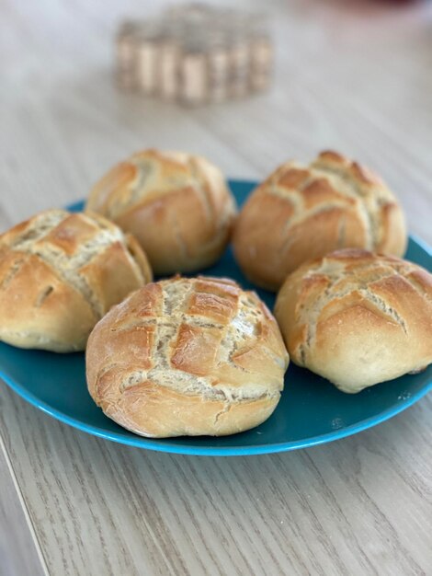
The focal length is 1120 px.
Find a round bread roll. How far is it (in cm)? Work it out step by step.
Pixel: (187, 360)
Endpoints: (86, 365), (287, 354)
Size in pixels = √((287 - 86)² + (365 - 354)²) = 201 px
Real size ≈ 9.8 cm
Depth = focal length · real size / size in pixels = 1120 · 9.8 / 201 = 54.6 cm
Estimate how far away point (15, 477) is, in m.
0.57
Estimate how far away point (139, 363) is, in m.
0.54
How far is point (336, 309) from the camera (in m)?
0.58
